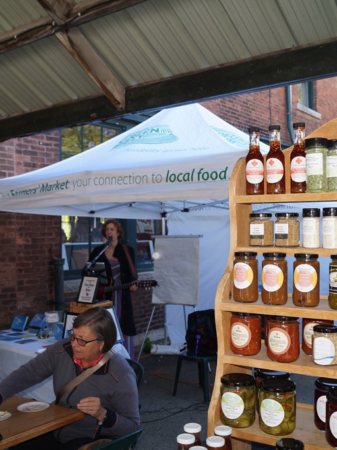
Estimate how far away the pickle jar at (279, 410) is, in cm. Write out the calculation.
Edge pixels: (277, 377), (276, 435)
True size ≈ 13.5 cm
Size in pixels = sqrt((277 - 276)^2 + (435 - 377)^2) = 58 px
Focal length ≈ 510 px
Depth = focal length * true size / size in pixels = 510 * 13.5 / 58 = 118.7 cm
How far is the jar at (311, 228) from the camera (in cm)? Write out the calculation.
Edge pixels: (311, 208), (311, 248)
True size ≈ 9.9 cm
Size in pixels = 248 - 208 = 40 px
Depth = focal length * true size / size in pixels = 510 * 9.9 / 40 = 126.2 cm
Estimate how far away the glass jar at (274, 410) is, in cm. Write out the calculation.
Edge pixels: (276, 377), (276, 436)
True size ≈ 13.5 cm
Size in pixels = 436 - 377 = 59 px
Depth = focal length * true size / size in pixels = 510 * 13.5 / 59 = 116.7 cm
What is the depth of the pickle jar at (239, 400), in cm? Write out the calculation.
Edge pixels: (237, 373), (237, 428)
True size ≈ 13.3 cm
Size in pixels = 428 - 373 = 55 px
Depth = focal length * true size / size in pixels = 510 * 13.3 / 55 = 123.3 cm
